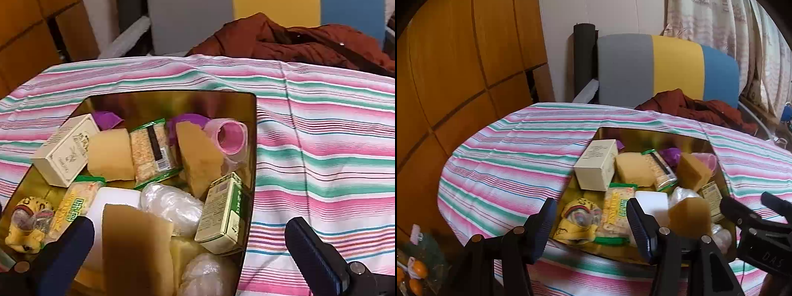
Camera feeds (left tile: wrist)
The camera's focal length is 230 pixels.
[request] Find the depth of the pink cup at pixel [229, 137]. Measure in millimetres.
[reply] Somewhere near 220 mm.
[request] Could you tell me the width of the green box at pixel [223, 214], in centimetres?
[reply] Around 3.5 cm, I'd say.
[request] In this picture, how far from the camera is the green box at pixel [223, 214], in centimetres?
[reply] Approximately 17.4 cm.
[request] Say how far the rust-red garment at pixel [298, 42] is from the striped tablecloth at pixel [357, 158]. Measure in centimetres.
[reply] About 42.0 cm apart.
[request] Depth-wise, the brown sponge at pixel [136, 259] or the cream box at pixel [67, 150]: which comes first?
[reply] The brown sponge, I think.
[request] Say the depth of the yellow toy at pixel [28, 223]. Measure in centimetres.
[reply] The camera is 20.0 cm from the yellow toy at pixel [28, 223].
